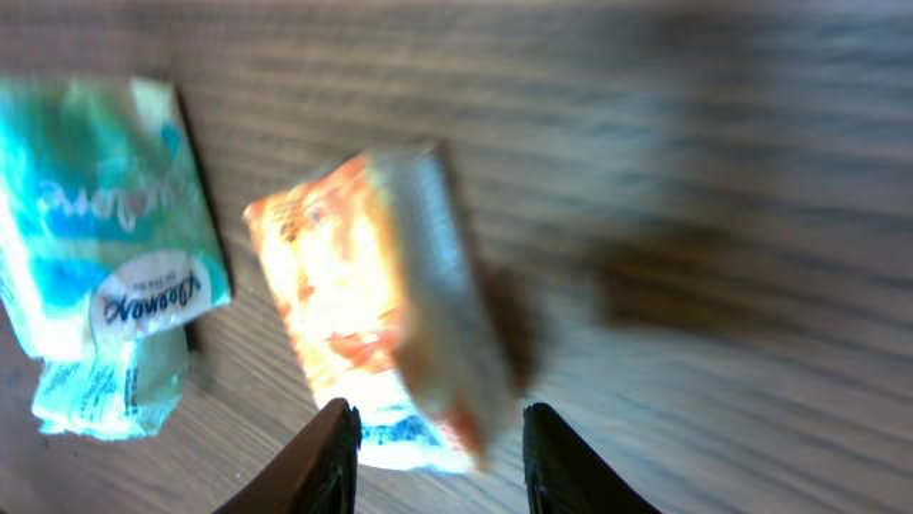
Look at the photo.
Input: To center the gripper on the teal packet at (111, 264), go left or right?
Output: Left.
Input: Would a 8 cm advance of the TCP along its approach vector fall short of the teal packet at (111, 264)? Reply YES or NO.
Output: NO.
